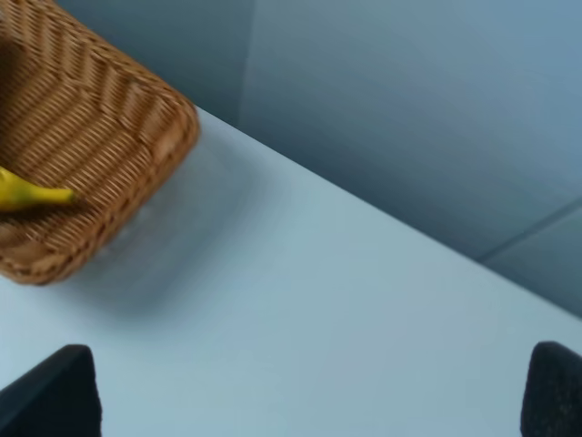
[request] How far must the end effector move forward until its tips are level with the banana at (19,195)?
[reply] 34.5 cm
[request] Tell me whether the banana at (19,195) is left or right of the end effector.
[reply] Left
